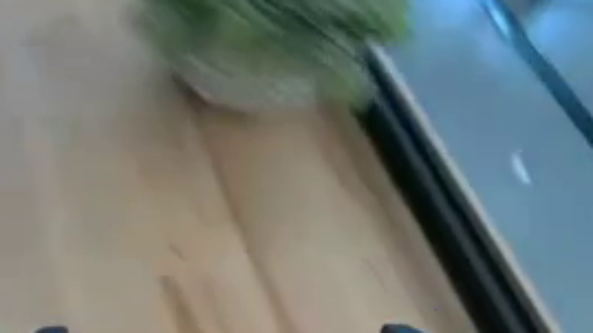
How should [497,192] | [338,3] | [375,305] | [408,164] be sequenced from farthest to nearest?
[497,192], [408,164], [375,305], [338,3]

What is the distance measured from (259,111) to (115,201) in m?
0.102

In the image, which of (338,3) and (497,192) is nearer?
(338,3)

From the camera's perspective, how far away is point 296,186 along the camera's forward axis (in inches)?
14.94

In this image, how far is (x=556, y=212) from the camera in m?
1.909

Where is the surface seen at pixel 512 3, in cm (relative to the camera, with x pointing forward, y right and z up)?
(249.6, 66.7, 51.1)

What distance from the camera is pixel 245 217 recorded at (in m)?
0.355

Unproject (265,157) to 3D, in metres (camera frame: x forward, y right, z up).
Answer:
(0.385, -0.018, 0.004)

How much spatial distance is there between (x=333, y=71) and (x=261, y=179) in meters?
0.070

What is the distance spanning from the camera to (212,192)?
0.358 meters

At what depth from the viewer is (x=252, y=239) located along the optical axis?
0.347 metres

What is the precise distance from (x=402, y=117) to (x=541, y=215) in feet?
5.167

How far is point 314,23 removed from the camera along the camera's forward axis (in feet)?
1.058

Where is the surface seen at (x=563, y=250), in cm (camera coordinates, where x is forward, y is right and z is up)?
(183.3, 62.2, -20.6)

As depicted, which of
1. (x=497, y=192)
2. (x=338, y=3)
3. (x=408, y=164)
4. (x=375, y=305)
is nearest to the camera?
(x=338, y=3)

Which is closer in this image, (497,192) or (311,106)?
(311,106)

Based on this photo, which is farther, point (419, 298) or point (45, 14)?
point (45, 14)

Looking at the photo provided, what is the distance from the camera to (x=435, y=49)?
2.240 meters

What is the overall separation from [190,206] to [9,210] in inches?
3.42

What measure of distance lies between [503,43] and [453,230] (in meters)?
2.087

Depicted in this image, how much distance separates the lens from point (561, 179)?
2000 mm

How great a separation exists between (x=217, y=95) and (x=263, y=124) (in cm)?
3.5

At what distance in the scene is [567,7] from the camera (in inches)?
101.30
